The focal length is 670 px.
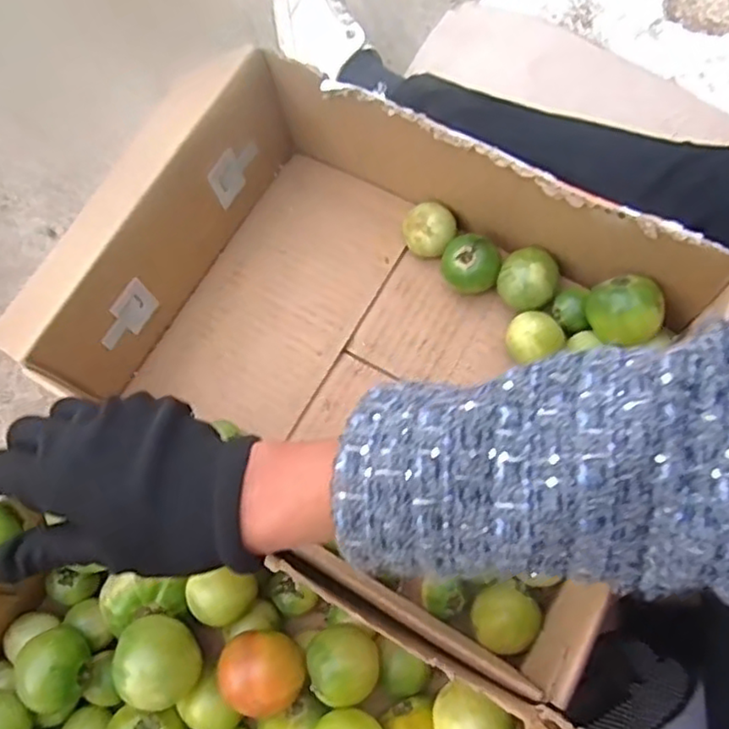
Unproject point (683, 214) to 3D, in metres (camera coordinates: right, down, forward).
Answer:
(0.193, -0.091, 0.409)

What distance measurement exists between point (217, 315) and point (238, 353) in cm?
3.8

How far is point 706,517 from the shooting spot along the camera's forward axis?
0.802 ft

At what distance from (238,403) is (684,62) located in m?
0.47

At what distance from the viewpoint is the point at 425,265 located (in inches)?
20.39

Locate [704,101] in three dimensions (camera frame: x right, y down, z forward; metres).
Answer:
(0.281, -0.218, 0.562)

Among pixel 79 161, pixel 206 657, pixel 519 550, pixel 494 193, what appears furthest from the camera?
pixel 79 161

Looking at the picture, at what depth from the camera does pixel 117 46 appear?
0.72 metres

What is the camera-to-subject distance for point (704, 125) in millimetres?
551

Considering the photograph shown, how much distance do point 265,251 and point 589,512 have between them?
357mm

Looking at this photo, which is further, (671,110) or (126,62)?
(126,62)

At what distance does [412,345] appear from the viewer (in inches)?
19.95

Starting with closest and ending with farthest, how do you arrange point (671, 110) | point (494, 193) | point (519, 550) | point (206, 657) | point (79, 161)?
point (519, 550) < point (206, 657) < point (494, 193) < point (671, 110) < point (79, 161)

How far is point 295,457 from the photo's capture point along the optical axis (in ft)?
0.95

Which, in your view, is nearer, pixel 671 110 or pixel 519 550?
pixel 519 550

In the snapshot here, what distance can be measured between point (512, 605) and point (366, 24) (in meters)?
0.60

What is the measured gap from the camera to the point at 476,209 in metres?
0.50

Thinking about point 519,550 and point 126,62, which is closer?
point 519,550

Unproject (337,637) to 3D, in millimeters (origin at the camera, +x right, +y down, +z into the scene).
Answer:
(-15, 158, 389)

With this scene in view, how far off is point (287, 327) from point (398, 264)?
100 millimetres

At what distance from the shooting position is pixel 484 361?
0.49m

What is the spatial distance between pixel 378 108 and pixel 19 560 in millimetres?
335

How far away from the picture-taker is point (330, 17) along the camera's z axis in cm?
59.2
